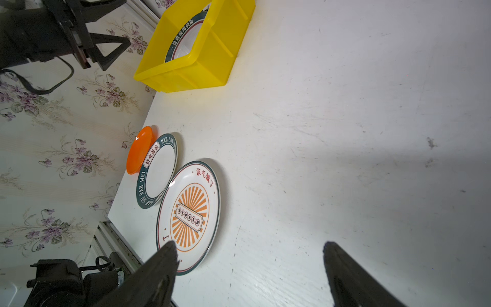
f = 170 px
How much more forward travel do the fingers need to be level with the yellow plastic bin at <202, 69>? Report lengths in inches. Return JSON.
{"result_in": 12.6}
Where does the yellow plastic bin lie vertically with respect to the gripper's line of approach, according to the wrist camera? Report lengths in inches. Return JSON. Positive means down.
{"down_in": -2.8}
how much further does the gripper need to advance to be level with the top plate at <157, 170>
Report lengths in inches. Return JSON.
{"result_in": 12.8}
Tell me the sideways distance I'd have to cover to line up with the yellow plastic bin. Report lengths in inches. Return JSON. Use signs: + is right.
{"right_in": -3.5}
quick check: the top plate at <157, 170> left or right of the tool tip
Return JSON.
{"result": "left"}
